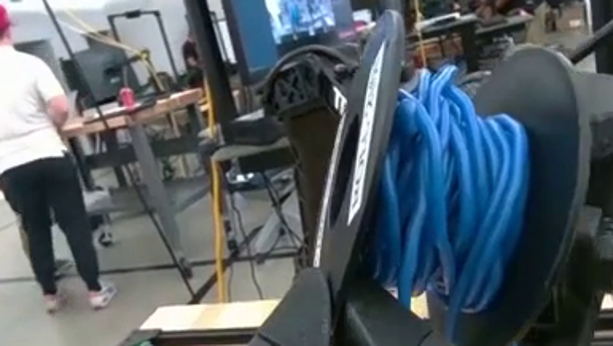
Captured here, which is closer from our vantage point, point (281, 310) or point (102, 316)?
point (281, 310)

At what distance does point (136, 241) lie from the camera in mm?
3586

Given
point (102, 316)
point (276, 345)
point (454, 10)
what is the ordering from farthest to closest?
1. point (454, 10)
2. point (102, 316)
3. point (276, 345)

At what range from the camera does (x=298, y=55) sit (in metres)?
0.46

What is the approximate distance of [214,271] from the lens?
284.5cm

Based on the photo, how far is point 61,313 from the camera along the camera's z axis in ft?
9.22

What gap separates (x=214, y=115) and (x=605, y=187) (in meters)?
0.98

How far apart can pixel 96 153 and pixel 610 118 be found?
3.48 metres

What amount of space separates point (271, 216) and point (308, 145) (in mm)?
2814

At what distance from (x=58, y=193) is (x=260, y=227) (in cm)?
117.4

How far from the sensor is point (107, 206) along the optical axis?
3.35 meters

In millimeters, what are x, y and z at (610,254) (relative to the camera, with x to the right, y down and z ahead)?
(111, 30, 190)

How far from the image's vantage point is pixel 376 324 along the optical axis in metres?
0.07

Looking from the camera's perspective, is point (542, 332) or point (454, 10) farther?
point (454, 10)

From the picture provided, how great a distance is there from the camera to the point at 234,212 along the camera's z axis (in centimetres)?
342.4

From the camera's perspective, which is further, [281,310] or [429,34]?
[429,34]

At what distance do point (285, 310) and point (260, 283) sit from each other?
2.57m

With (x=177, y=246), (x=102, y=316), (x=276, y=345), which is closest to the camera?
(x=276, y=345)

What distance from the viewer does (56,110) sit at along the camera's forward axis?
2587mm

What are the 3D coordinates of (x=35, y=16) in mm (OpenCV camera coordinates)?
(-2603, -1496, 4903)

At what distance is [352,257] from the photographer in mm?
91

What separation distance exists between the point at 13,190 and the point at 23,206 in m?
0.09

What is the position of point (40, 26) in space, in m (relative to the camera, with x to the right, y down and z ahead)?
(-2.567, -1.410, 4.921)
